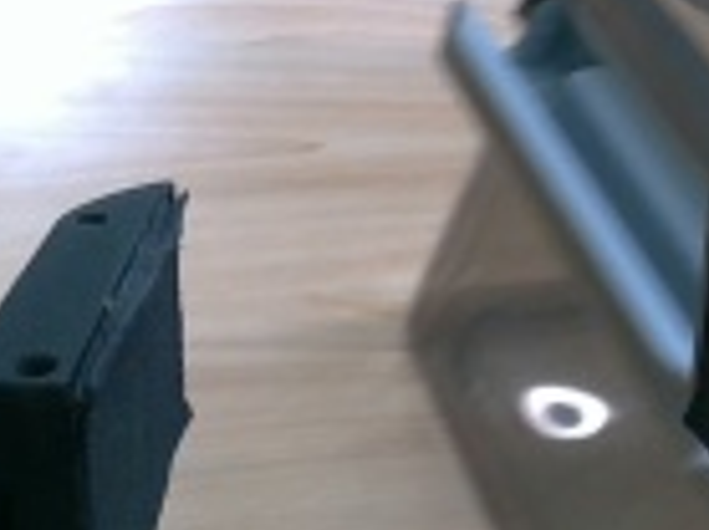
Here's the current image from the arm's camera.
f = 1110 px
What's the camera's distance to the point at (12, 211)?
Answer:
The depth is 27.8 centimetres.
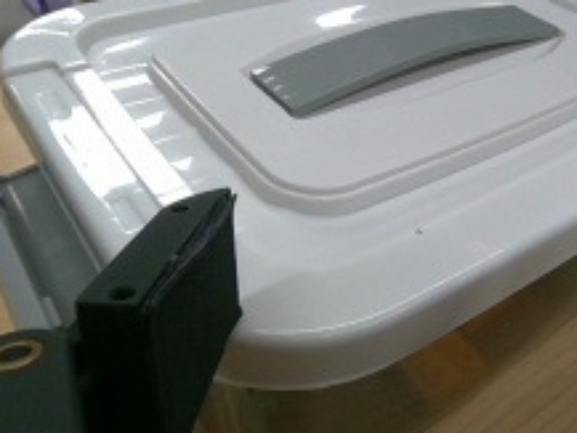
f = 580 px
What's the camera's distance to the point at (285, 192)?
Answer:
The depth is 14.1 centimetres.
